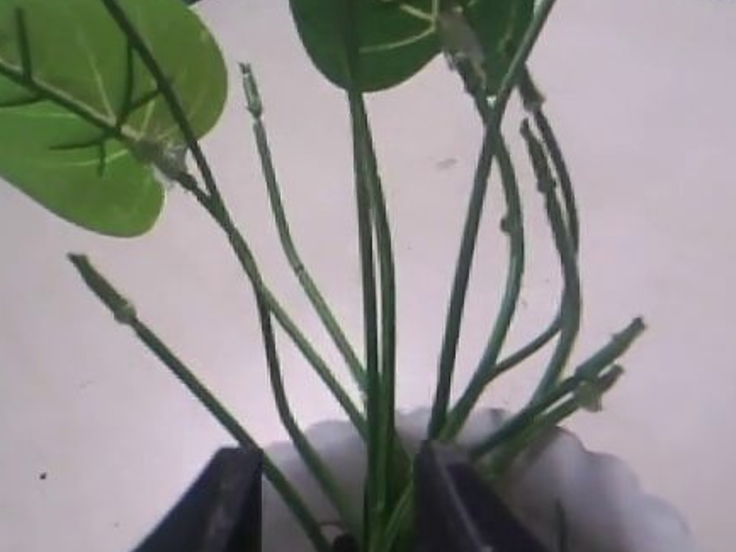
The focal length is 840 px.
- depth to the point at (303, 462): 7.6 in
- deeper object, the point at (235, 469) vs the point at (549, 262): The point at (549, 262)
- the point at (432, 371) z-depth: 12.8 in
- depth reading for the point at (303, 197): 17.3 in
- depth of the point at (573, 316): 12.7 in
